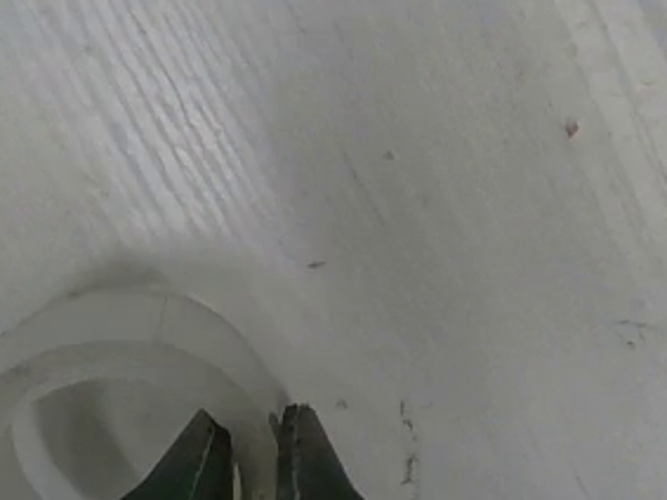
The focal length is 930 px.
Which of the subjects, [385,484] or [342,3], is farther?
[385,484]

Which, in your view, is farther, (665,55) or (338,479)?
(665,55)

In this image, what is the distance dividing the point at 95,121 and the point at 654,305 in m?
0.089

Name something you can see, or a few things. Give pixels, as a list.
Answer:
- small translucent white ring [74,373]

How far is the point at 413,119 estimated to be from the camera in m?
0.136

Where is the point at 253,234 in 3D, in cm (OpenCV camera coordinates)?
(-1.2, -0.2, 14.2)

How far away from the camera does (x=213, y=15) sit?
0.134 meters

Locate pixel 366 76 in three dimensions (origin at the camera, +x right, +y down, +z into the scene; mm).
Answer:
(5, -25, 135)

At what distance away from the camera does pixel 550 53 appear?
132 millimetres

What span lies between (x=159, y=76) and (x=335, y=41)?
0.086 ft

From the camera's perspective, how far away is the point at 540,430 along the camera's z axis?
5.87 inches

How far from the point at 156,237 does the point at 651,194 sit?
0.074m

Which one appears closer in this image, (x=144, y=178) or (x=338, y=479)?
(x=338, y=479)

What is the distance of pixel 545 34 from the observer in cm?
13.2

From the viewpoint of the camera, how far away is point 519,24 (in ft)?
0.432

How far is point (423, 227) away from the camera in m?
0.141

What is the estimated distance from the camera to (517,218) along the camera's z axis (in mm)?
139

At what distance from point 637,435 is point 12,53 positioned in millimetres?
113
